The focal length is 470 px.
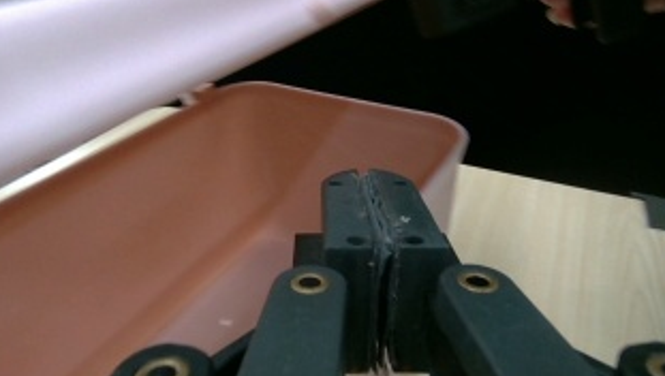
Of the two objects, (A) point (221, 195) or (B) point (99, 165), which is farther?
(A) point (221, 195)

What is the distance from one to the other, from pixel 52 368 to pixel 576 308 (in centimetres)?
30.6

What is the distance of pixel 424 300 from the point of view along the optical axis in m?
0.078

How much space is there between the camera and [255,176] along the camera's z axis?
1.102ft

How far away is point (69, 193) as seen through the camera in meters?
0.218

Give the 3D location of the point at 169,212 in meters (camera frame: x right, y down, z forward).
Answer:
(-0.098, 0.015, 0.280)

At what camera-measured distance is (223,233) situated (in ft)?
1.082

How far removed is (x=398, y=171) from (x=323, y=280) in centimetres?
21.2

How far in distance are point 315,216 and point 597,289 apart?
198mm

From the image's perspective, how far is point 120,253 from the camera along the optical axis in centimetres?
25.4

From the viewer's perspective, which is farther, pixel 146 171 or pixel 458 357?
pixel 146 171

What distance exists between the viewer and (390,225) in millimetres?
83

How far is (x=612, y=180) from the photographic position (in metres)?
0.720

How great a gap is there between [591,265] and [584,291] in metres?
0.028

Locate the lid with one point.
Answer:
(140, 37)

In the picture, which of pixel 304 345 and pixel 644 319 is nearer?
pixel 304 345

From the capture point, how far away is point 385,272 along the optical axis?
0.078m

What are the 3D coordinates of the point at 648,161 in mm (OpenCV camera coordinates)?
(468, -40, 686)
